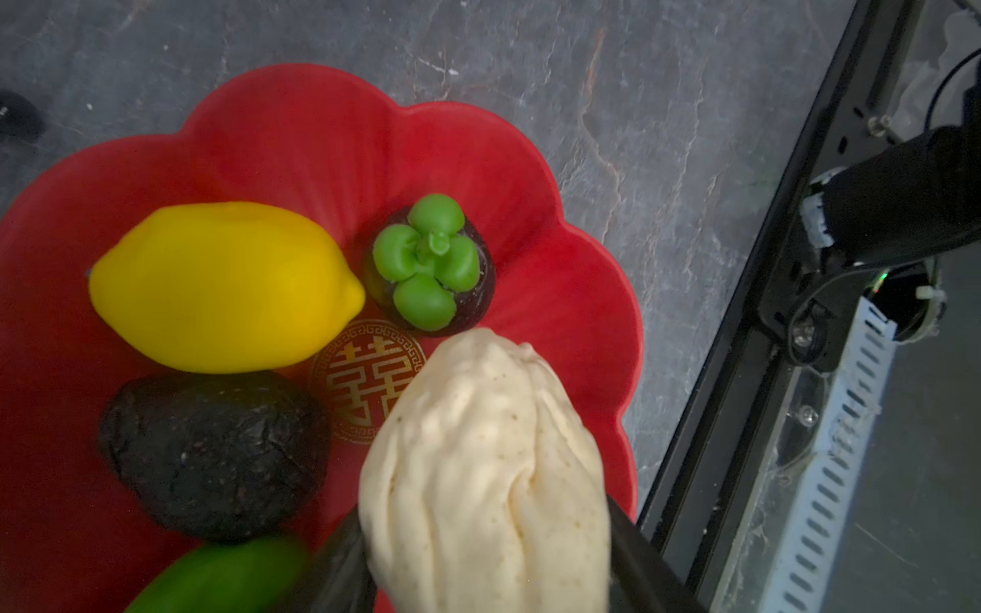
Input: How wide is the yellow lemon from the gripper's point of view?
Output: 5.8 centimetres
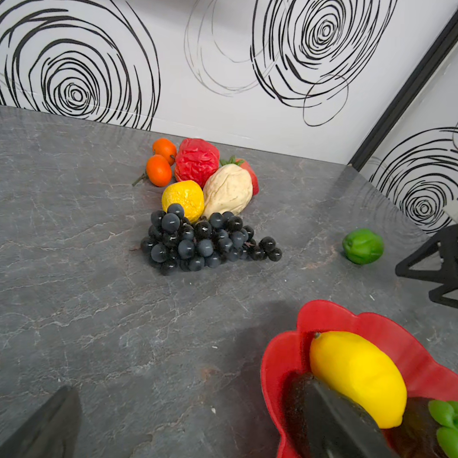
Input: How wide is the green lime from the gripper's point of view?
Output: 5.9 centimetres
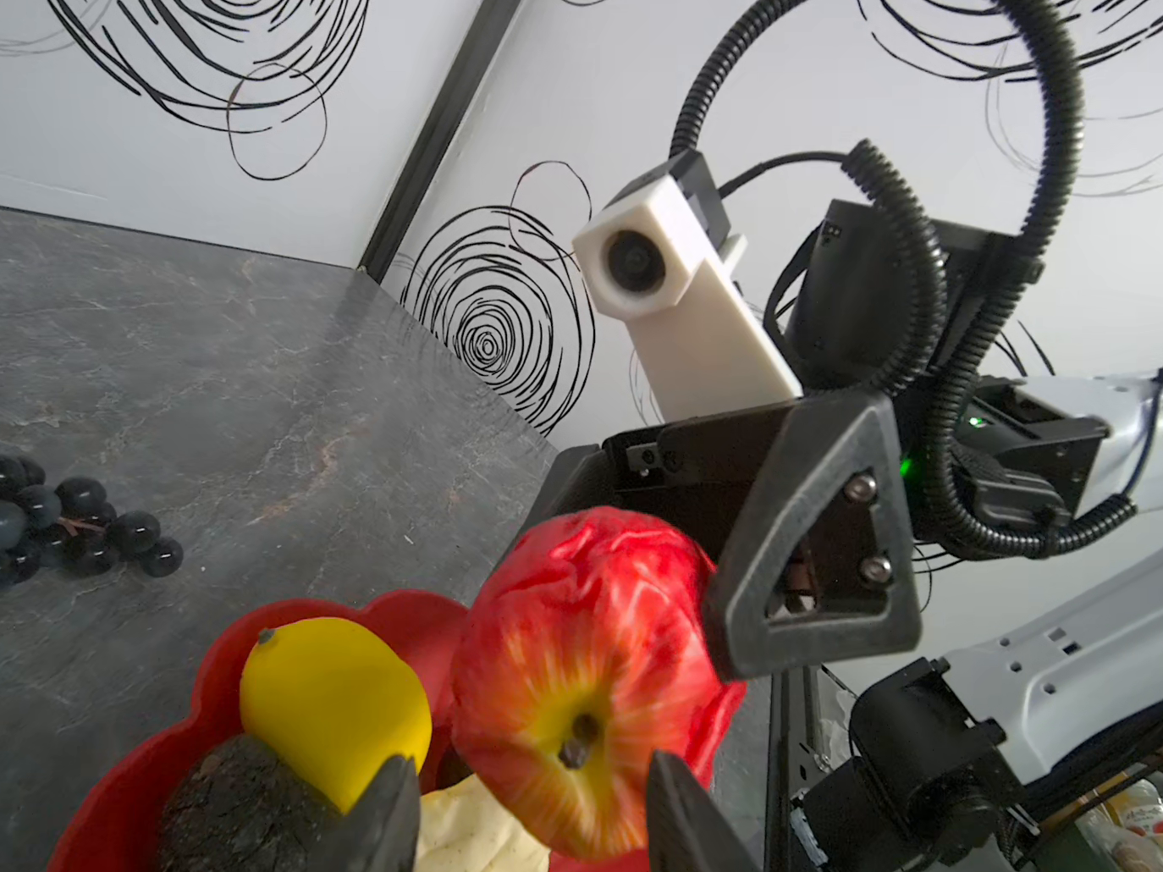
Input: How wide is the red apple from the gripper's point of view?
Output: 6.8 centimetres
